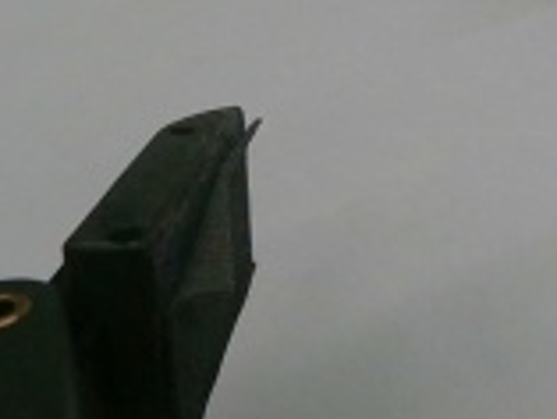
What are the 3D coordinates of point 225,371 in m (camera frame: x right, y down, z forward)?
(-0.010, 0.033, 0.166)

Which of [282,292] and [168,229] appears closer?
[168,229]

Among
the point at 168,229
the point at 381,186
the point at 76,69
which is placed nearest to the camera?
the point at 168,229

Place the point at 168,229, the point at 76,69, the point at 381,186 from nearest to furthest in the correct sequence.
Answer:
the point at 168,229 < the point at 381,186 < the point at 76,69

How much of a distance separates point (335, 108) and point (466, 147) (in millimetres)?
37

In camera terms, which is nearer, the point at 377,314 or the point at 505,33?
the point at 377,314

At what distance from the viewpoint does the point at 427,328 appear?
169 mm

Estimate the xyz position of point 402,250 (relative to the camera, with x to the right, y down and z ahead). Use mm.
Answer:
(30, 9, 181)

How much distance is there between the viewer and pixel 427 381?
162mm

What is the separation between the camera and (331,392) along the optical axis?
0.530 ft

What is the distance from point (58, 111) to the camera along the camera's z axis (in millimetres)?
209

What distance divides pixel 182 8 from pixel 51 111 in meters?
0.051

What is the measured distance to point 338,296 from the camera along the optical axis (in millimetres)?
175

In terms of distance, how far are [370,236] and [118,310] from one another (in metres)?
0.119

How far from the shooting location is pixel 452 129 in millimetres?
202

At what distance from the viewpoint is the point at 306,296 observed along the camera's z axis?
175 millimetres

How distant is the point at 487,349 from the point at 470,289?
15 mm

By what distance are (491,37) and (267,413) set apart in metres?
0.130

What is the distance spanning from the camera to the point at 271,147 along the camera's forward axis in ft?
0.656

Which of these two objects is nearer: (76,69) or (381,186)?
(381,186)

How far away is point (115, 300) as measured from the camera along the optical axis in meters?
0.069

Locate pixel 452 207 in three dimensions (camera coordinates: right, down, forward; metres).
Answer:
(0.043, 0.000, 0.187)

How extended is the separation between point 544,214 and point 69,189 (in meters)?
0.116
